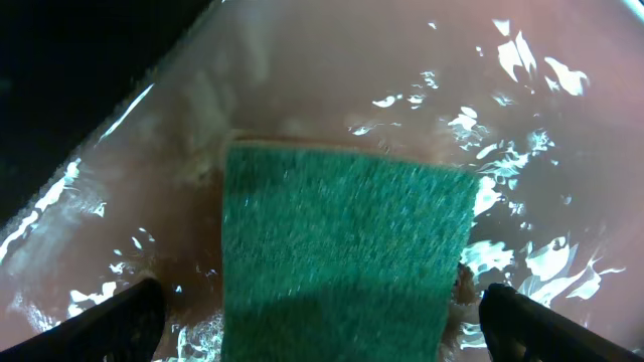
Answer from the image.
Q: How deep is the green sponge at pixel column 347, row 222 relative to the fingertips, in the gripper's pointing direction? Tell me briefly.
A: 0.6 cm.
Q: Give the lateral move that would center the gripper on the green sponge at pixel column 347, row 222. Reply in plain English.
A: For the green sponge at pixel column 347, row 222: 0.8 cm to the right.
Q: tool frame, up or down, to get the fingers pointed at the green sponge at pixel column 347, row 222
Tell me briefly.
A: Go up.
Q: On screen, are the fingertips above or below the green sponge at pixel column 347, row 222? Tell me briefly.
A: The fingertips appear below the green sponge at pixel column 347, row 222 in the image.
